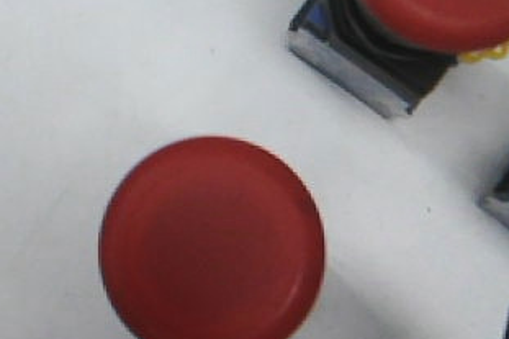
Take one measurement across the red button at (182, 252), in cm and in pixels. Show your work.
Real span ≈ 3.7 cm
Edge pixels: (100, 252), (323, 252)
Span in pixels = 323 - 100 = 223 px
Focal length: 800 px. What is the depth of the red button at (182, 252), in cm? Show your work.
Distance = focal length * real span / span in pixels = 800 * 3.7 / 223 = 13.3 cm
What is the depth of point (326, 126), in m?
0.210
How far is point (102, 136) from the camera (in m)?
0.210
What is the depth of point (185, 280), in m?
0.133
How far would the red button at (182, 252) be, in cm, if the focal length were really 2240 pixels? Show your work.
Distance = focal length * real span / span in pixels = 2240 * 3.7 / 223 = 37.2 cm
